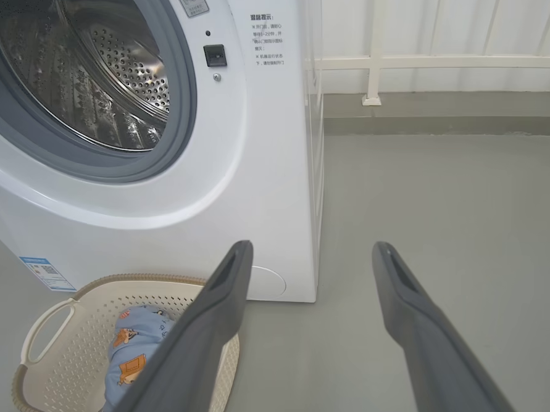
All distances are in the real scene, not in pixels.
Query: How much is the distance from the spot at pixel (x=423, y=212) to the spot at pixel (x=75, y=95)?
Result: Approximately 73.2cm
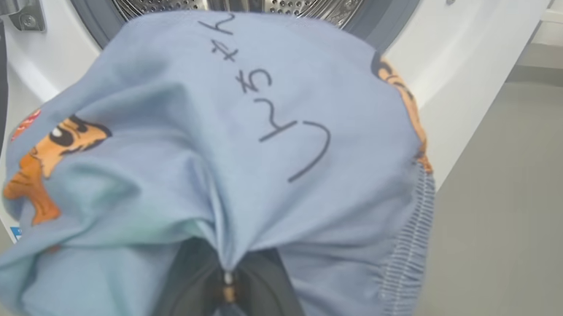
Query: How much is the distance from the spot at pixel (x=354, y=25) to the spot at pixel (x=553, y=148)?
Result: Approximately 83.9cm
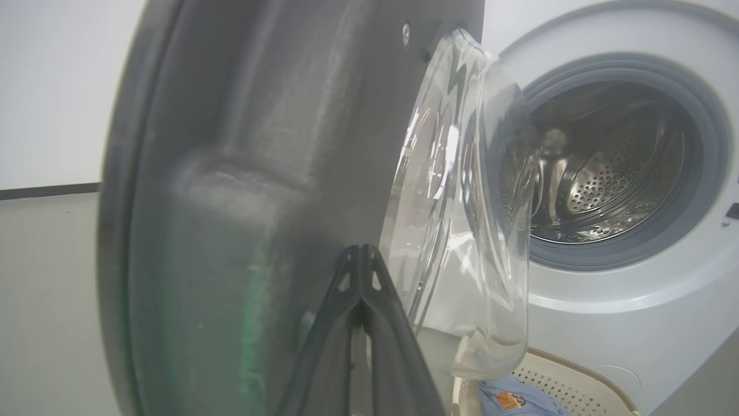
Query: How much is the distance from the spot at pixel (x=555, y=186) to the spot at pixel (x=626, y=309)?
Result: Approximately 29.7cm
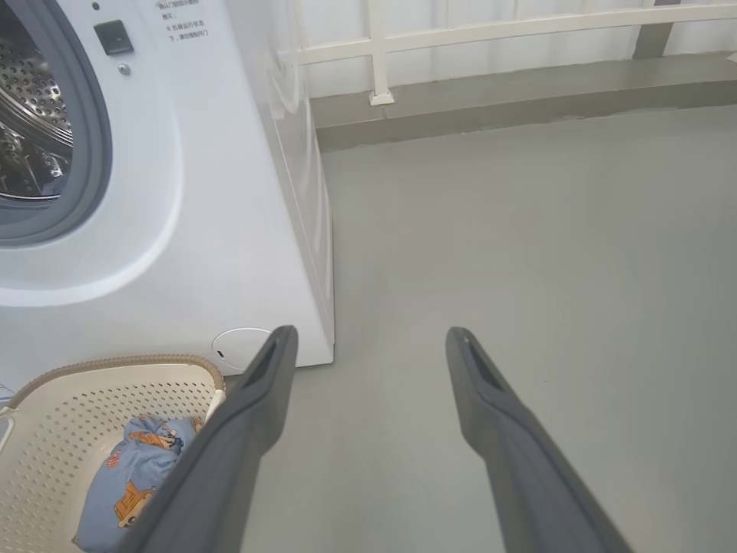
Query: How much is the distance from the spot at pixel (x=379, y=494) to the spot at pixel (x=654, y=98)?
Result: Approximately 109.5cm
